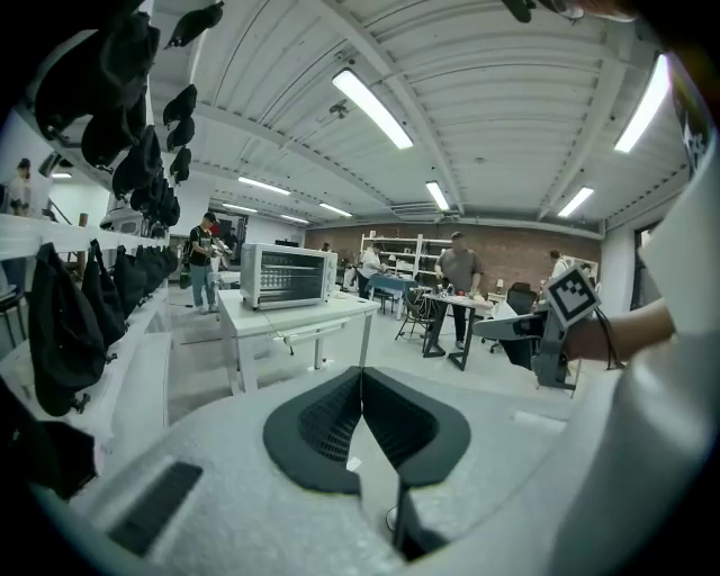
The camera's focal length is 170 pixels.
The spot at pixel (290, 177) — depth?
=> ~3.54 m
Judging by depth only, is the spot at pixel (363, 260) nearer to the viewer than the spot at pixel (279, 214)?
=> yes
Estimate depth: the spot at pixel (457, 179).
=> ~2.77 m
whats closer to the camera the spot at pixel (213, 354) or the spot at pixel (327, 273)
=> the spot at pixel (327, 273)
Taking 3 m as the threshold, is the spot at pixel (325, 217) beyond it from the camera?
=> yes
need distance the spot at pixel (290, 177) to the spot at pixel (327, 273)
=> ~3.99 m
